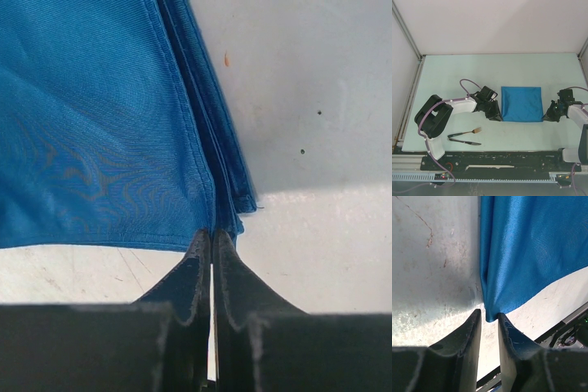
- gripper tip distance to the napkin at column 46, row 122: 110 millimeters.
